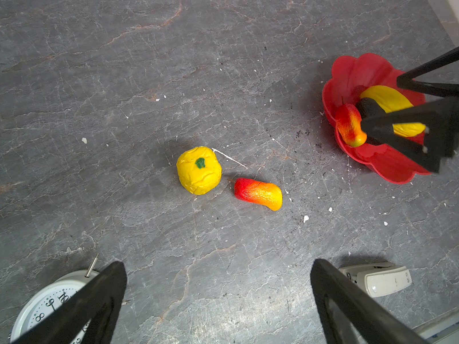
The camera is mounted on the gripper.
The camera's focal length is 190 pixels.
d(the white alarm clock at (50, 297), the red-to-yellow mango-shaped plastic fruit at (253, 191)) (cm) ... 27
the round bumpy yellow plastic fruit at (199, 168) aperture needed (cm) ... 6
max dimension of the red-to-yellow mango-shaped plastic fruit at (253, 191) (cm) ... 8
